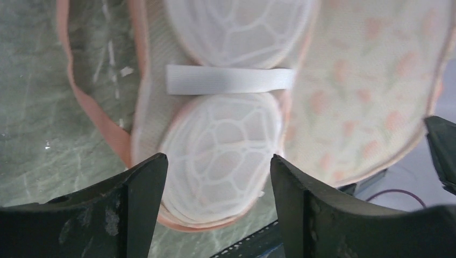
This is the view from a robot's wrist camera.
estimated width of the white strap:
0.9 inches
